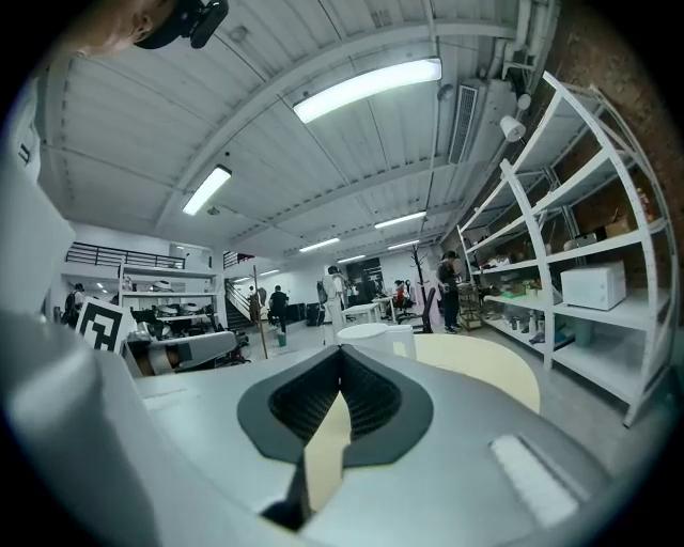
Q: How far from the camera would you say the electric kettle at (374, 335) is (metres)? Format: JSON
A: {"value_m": 0.3}
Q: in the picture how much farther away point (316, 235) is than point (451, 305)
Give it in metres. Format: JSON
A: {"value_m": 2.1}
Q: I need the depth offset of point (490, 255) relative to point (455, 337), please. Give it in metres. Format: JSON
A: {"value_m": 1.9}
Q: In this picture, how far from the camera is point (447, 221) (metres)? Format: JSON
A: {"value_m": 4.5}
